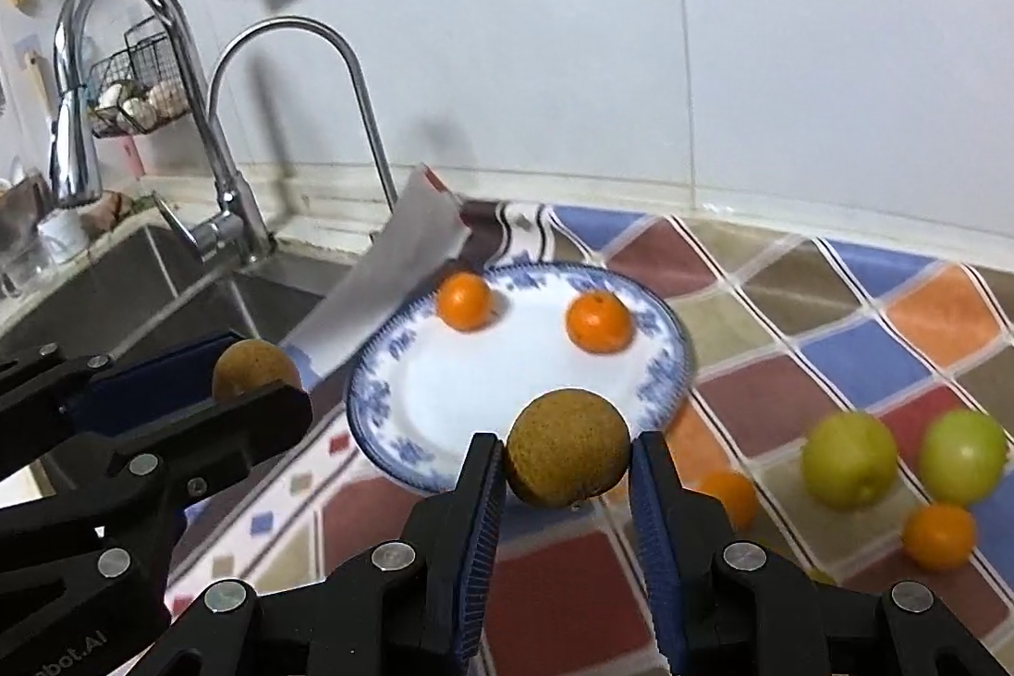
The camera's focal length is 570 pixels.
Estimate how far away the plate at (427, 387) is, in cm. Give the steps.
Actual size ≈ 22.0 cm
Edge pixels: (348, 414), (676, 319)
Size in the image = √((676 - 348)² + (414 - 319)²) = 341 px
Distance from the camera = focal length × actual size / size in the image = 570 × 22.0 / 341 = 36.8 cm
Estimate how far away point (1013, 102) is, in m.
0.269
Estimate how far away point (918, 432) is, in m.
0.276
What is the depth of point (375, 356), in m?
0.379
